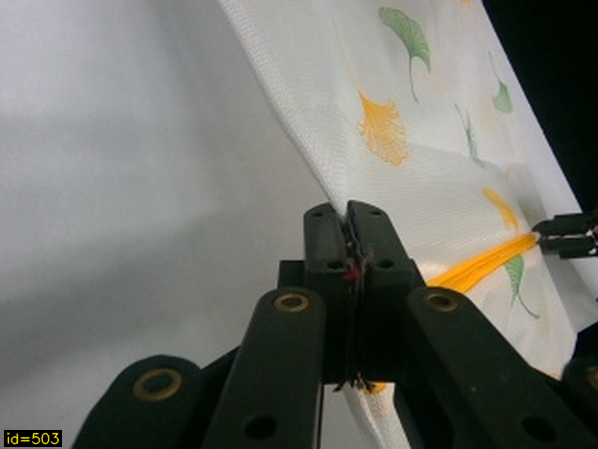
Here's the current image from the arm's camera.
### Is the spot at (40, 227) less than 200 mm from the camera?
yes

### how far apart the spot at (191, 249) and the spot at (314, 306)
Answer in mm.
81

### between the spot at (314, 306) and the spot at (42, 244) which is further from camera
spot at (42, 244)

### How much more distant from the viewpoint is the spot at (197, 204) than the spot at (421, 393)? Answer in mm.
82

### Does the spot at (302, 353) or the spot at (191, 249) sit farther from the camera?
spot at (191, 249)

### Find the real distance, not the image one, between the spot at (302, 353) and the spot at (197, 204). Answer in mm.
101

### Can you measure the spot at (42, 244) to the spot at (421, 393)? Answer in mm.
105

